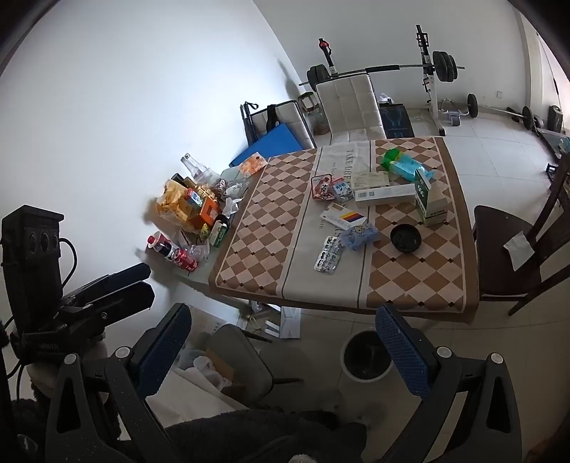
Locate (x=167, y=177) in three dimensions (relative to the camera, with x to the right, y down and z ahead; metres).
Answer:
(-0.544, -0.309, 0.910)

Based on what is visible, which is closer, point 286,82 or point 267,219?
point 267,219

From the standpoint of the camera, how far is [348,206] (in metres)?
0.68

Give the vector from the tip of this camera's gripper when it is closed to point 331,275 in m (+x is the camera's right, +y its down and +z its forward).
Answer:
(0.132, 0.054, 0.458)

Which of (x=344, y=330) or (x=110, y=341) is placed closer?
(x=110, y=341)

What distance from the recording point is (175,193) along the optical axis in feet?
2.62

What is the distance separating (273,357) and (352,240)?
999mm

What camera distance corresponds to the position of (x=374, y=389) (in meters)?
0.88

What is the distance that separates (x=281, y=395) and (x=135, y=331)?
88.0 centimetres

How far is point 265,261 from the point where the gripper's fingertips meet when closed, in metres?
0.59

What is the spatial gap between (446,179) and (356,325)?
0.90 metres

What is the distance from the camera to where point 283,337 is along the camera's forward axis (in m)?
1.25

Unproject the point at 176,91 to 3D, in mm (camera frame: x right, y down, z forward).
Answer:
(-557, -795, 856)

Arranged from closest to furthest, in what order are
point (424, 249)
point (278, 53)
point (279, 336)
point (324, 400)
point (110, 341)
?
point (424, 249) < point (110, 341) < point (324, 400) < point (279, 336) < point (278, 53)

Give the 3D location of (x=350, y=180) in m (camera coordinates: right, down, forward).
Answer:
(0.240, -0.219, 0.735)

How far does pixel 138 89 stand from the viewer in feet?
2.19

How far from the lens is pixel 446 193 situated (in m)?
0.53

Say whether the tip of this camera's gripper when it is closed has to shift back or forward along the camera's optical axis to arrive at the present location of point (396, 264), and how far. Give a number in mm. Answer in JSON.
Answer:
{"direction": "forward", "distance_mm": 385}

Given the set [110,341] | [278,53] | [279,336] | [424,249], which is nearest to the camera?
[424,249]

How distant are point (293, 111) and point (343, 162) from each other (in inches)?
26.62

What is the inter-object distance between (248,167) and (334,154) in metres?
0.42

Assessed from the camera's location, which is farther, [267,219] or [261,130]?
[261,130]

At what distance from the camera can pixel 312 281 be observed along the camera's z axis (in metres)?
0.60

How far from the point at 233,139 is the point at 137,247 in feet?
2.92

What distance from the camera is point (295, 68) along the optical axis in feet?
6.40

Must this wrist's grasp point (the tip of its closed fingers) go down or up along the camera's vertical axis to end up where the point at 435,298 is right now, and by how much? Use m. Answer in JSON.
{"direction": "down", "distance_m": 0.098}

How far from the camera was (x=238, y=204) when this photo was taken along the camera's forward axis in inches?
37.71
